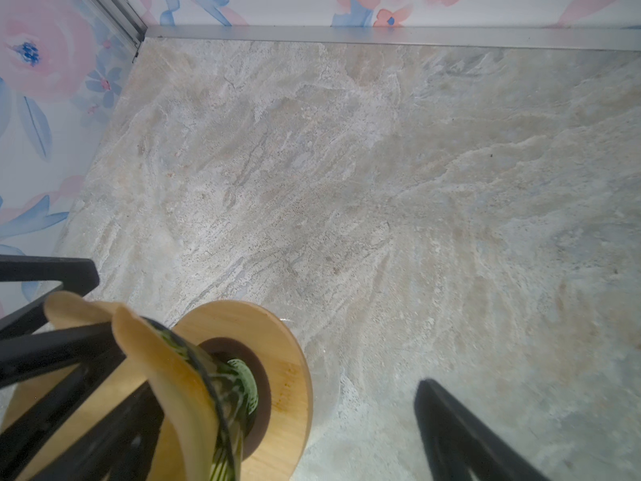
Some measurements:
The direct distance between the surface at <340, 375> and the brown coffee filter at <142, 346> works out to 20.6 centimeters.
The distance from the camera to the surface at <486, 160> is 26.8 centimeters.
Along the camera's viewing axis, the brown coffee filter at <142, 346> is 7.5 centimeters out.
In this photo, of the surface at <340, 375> and the surface at <69, 362>, the one closer to the camera is the surface at <69, 362>.
The z-distance from the camera to the surface at <533, 134> is 26.6 centimeters.
distance from the surface at <327, 348> to the surface at <212, 278> is roughly 14.4 centimeters
